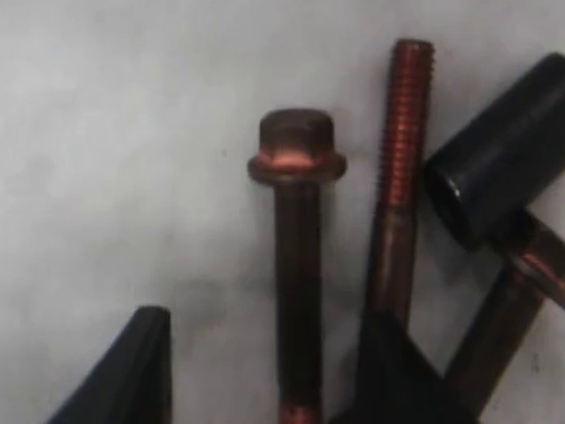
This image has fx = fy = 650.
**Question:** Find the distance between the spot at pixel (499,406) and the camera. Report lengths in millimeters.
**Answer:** 139 millimeters

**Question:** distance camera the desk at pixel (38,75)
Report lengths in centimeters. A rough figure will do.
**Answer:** 11 centimeters

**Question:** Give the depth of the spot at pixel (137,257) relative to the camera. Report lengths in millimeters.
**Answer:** 124 millimeters

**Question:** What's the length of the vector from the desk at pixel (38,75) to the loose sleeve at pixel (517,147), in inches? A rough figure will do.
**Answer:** 3 inches

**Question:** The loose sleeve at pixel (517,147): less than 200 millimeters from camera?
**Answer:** yes

